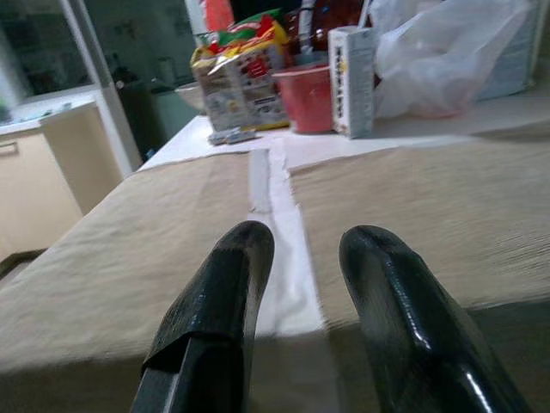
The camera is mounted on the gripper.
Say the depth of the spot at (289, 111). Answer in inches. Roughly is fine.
around 19 inches
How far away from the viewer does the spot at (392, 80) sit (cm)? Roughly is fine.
around 36 centimetres
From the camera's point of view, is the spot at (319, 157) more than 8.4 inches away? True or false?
true
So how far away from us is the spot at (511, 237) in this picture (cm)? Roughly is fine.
around 20 centimetres
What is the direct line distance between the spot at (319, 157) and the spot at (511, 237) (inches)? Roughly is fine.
around 9 inches
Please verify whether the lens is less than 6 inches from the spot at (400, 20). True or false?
false
